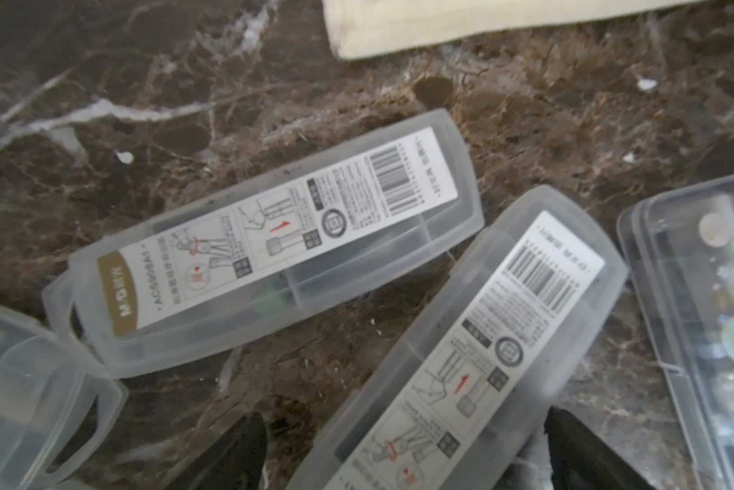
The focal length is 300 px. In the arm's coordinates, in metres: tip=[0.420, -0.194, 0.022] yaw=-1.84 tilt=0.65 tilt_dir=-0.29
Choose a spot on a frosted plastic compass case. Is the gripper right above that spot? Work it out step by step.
Frosted plastic compass case: pixel (466, 343)
Spot straight below the gripper: (405, 427)
Error right in the image ≈ 0.018 m
Error up in the image ≈ 0.025 m
Image right, in the arm's axes = (cos(yaw), sin(yaw)) = (cos(-1.84), sin(-1.84)) = (-0.266, -0.964)
Image up, in the arm's axes = (-sin(yaw), cos(yaw)) = (0.964, -0.266)
Move = error right * image right + error up * image up = 0.018 * (-0.266, -0.964) + 0.025 * (0.964, -0.266) = (0.019, -0.024) m
New position = tip + move = (0.420, -0.194) + (0.019, -0.024) = (0.439, -0.218) m
Length of the move = sqrt(0.019^2 + (-0.024)^2) = 0.031 m
Lined up (within 0.02 m)? 0.031 >= 0.02, so no
